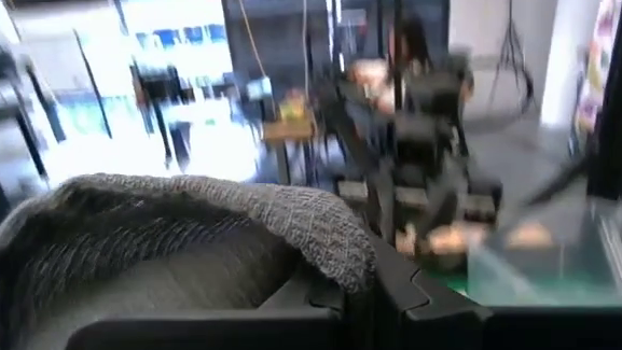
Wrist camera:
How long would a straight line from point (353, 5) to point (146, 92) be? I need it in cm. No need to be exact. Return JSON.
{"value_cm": 265}
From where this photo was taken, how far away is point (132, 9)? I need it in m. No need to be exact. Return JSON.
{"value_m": 4.30}
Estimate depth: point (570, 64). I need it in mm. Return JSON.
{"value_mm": 3566}
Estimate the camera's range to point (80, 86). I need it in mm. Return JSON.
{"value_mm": 4558}
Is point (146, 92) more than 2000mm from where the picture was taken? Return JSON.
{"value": true}
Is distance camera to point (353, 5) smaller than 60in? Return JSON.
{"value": false}
